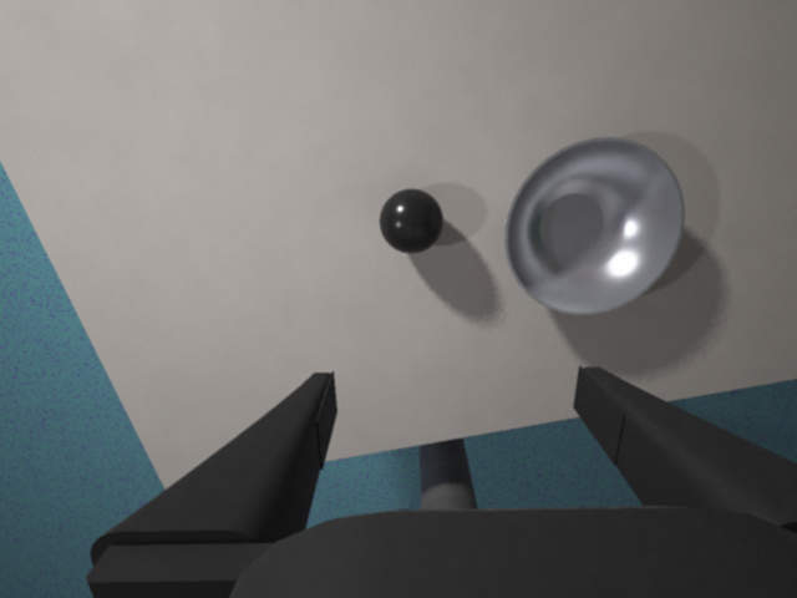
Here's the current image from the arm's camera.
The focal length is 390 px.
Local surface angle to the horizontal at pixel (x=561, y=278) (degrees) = 41
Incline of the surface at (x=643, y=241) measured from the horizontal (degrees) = 53
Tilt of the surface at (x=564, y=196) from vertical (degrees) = 85
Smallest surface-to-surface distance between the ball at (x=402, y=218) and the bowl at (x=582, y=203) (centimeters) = 6.2
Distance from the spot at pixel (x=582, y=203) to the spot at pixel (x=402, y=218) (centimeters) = 20.4
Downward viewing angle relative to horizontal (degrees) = 73
